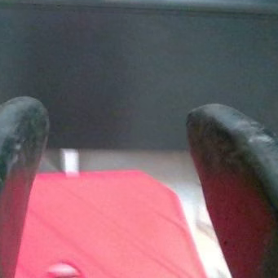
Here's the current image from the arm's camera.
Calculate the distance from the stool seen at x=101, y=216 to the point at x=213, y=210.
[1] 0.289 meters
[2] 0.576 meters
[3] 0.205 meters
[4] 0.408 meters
[1]

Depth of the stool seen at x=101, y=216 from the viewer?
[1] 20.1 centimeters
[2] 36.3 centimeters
[2]

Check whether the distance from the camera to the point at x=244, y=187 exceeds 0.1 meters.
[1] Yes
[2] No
[2]

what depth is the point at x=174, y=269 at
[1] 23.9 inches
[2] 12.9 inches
[2]

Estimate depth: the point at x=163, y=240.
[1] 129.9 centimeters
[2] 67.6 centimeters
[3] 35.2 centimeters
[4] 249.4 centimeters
[3]

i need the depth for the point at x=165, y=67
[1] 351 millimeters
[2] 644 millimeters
[2]

